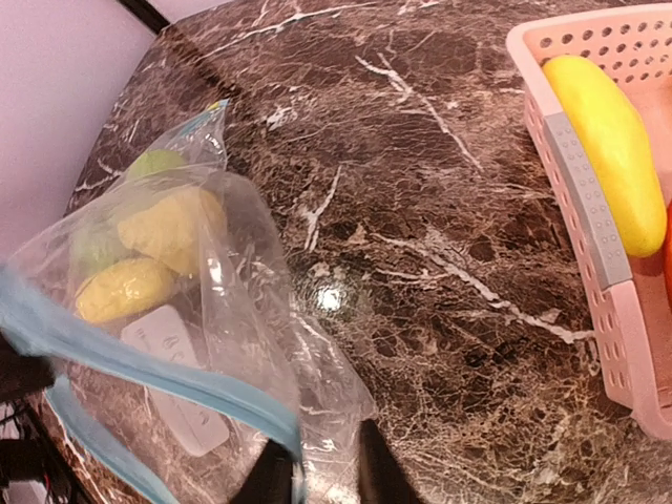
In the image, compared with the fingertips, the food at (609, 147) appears higher.
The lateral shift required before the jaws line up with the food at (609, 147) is 0.134 m to the right.
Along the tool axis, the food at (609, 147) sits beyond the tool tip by 0.077 m.
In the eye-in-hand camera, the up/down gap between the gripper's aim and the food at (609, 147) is 0.077 m up.
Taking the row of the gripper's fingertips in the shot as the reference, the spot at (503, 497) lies below it.
